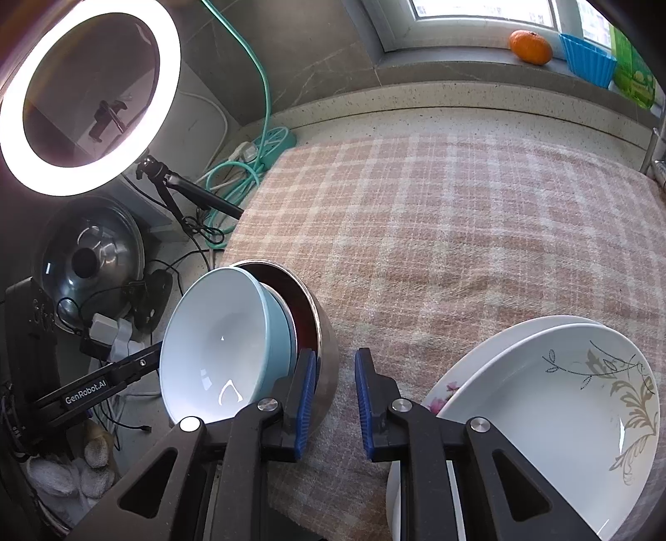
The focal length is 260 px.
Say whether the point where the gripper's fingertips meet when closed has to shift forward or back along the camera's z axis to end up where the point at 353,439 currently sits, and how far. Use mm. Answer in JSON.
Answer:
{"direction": "forward", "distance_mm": 37}

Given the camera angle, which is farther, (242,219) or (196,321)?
(242,219)

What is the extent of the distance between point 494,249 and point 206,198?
14.02 inches

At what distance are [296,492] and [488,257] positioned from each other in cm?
24.8

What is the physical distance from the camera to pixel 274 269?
0.159 m

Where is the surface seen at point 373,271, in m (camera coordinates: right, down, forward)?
(0.032, -0.015, 0.215)

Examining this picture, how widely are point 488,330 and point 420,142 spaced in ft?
0.756

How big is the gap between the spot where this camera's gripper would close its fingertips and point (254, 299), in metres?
0.060

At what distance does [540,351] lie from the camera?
10.1cm

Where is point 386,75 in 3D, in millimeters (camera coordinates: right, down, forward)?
(86, -358, 312)

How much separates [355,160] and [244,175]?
266mm

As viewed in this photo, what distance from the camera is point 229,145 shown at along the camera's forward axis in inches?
19.23

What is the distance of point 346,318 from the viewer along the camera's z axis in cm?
21.0

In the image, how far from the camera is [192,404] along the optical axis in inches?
5.34

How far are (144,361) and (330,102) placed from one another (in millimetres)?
487

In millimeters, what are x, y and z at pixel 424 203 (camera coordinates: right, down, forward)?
(84, -80, 220)

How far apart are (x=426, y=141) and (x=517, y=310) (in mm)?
219

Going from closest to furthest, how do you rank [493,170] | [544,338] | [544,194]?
[544,338] → [544,194] → [493,170]

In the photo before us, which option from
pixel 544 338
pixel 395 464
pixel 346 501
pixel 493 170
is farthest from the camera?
pixel 493 170

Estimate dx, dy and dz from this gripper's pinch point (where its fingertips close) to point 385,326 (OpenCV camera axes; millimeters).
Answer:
(38, -8, 64)

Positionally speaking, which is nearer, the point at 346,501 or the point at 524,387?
the point at 524,387

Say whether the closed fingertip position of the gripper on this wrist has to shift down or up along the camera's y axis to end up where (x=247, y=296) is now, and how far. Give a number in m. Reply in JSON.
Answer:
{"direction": "up", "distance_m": 0.032}

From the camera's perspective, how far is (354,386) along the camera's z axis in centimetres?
18.4

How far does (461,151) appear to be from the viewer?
23.2 centimetres

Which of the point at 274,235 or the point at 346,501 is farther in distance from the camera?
the point at 274,235

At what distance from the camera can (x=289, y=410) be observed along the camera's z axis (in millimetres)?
78

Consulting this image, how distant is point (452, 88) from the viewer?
0.282 m
